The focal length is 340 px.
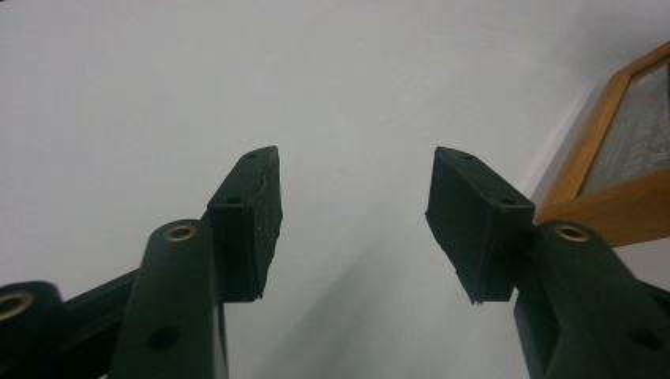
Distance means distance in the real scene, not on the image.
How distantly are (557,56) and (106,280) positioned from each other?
34.1 centimetres

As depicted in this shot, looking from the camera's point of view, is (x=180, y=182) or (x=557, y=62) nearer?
(x=180, y=182)

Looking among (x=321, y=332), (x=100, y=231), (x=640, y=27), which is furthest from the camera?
(x=640, y=27)

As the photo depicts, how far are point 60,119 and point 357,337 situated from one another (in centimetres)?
19.6

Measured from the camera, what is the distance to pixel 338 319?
12.5cm

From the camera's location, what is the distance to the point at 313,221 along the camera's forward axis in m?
0.153

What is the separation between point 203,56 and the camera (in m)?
0.242

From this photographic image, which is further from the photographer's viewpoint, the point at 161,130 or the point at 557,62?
the point at 557,62

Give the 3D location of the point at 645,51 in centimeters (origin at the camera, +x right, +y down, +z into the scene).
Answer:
(26.9, -11.9, 29.3)

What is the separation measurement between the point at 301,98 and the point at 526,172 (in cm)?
13.7

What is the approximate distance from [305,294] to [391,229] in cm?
4.8

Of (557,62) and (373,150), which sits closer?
(373,150)

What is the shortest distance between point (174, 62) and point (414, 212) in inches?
7.56

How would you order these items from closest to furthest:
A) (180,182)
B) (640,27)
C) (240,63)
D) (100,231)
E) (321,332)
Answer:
1. (321,332)
2. (100,231)
3. (180,182)
4. (240,63)
5. (640,27)

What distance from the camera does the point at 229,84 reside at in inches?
8.67

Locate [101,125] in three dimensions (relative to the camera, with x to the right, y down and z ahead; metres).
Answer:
(-0.127, -0.035, 0.186)

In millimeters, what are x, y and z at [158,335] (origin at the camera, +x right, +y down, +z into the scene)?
(-26, 22, 50)

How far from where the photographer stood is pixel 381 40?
0.276 metres

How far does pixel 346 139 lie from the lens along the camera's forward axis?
0.192 metres

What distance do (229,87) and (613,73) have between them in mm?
289

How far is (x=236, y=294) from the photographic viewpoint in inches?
3.18

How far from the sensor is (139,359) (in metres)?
0.046

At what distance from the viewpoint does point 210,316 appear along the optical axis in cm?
5.3
